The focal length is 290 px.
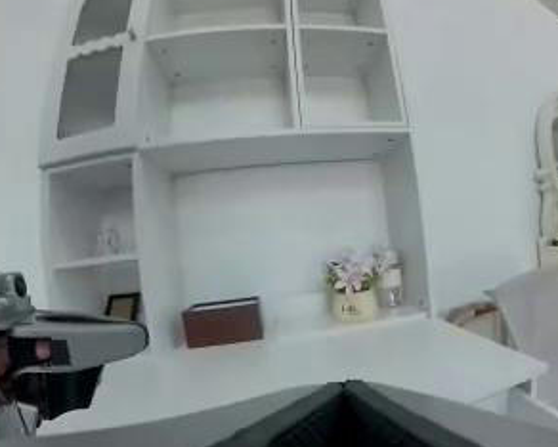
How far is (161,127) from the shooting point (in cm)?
86.8

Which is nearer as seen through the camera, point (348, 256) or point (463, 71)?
point (348, 256)

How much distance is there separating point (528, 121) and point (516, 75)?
0.246 meters

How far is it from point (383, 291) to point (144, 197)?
701mm

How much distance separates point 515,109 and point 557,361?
44.09 inches

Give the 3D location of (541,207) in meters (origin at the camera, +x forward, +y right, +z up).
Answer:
(0.934, 1.126, 0.091)

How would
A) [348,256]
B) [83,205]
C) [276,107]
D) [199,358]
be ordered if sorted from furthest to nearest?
[276,107] > [83,205] > [348,256] > [199,358]

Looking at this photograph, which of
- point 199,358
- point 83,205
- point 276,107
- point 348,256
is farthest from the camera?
point 276,107

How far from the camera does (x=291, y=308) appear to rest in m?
0.891

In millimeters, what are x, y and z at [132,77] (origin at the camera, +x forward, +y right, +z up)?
(707, -391, 377)

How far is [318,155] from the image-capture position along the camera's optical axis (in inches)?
34.99

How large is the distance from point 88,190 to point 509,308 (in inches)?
47.61

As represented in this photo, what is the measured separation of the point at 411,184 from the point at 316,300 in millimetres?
463

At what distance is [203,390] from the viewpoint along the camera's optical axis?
47.0 centimetres

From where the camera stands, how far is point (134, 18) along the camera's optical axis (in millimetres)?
725

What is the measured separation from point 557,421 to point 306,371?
421 mm

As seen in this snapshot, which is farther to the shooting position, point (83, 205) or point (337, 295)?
point (83, 205)

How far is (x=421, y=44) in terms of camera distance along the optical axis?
100.5 centimetres

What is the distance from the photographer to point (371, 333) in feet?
2.102

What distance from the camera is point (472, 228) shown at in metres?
0.934

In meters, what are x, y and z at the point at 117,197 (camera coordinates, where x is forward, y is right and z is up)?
(0.933, -0.533, 0.087)

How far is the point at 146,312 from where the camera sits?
66.4 centimetres

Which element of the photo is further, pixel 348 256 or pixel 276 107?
pixel 276 107
